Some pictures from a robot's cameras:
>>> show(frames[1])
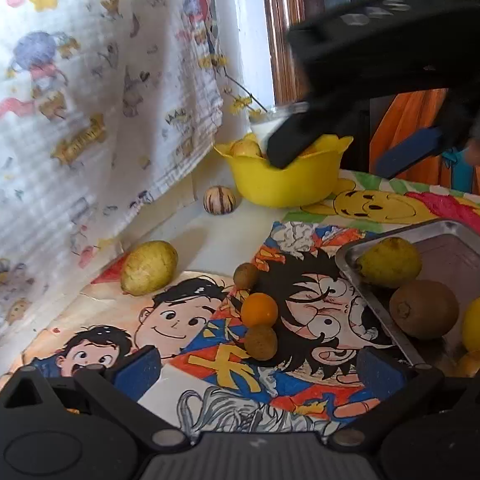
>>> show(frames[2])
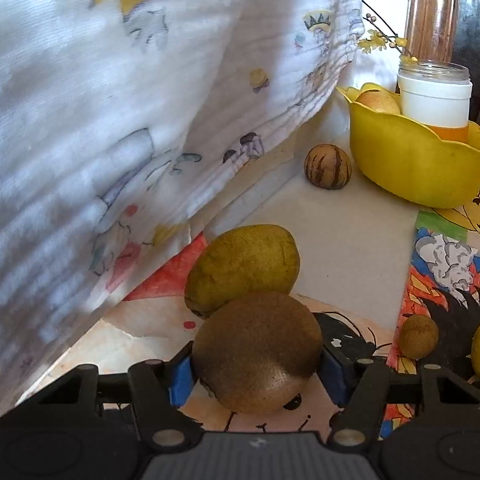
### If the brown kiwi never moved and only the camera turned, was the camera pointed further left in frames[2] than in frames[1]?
no

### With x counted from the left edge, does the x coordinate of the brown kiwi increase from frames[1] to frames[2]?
no

